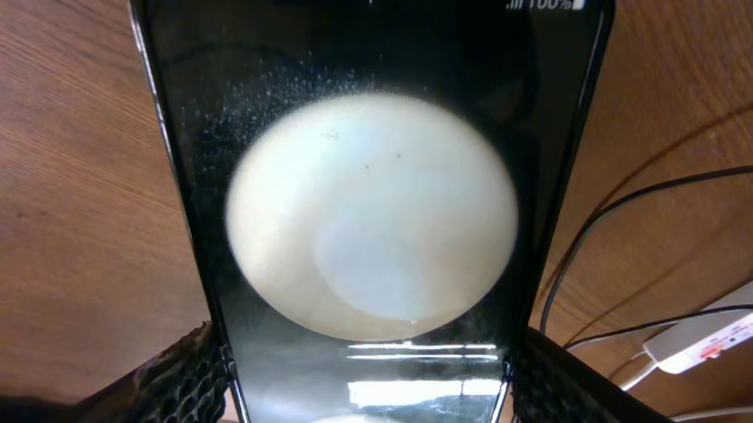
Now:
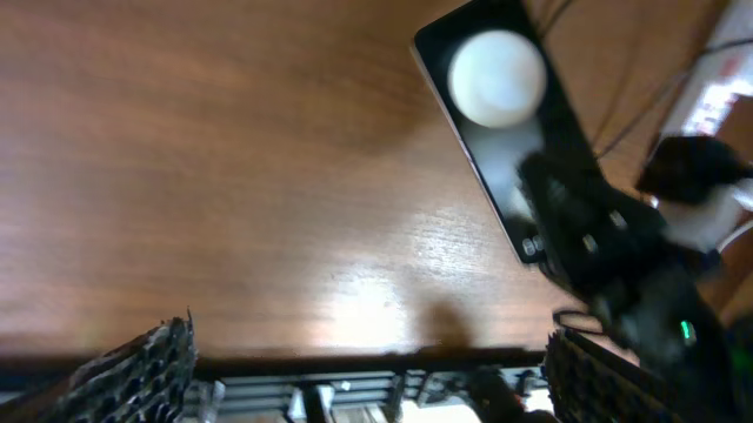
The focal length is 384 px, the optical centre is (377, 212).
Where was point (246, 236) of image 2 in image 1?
[132, 302]
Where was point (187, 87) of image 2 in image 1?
[83, 111]
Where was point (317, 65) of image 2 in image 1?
hidden
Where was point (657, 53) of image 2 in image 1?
[722, 257]
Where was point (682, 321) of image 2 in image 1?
moved
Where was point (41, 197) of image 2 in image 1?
out of view
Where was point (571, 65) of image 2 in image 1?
[625, 241]
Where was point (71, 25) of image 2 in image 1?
out of view
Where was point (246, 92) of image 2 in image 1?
hidden
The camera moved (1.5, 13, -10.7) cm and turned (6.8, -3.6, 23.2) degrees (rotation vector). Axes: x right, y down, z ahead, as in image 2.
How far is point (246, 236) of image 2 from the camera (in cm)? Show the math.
In image 1: (132, 302)
Lens distortion: small
Corrected for the turn = (132, 302) rotated by (-6.8, 3.6, -23.2) degrees = (217, 434)
Parallax in y = 434 − 236 = 198 px
Pixels from centre = 434 − 212 = 222 px
Depth = (focal length × move down − pixels from centre × move ahead) ÷ parallax = (384 × 13 − 222 × (-10.7)) ÷ 198 = (4992 − (-2375.4)) ÷ 198 = 7367.4 ÷ 198 = 37.2 cm
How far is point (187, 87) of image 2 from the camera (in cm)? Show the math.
In image 1: (83, 111)
Lens distortion: small
Corrected for the turn = (83, 111) rotated by (-6.8, 3.6, -23.2) degrees = (114, 273)
Parallax in y = 273 − 87 = 186 px
Pixels from centre = 273 − 212 = 61 px
Depth = (focal length × move down − pixels from centre × move ahead) ÷ parallax = (384 × 13 − 61 × (-10.7)) ÷ 186 = (4992 − (-652.7)) ÷ 186 = 5644.7 ÷ 186 = 30.3 cm
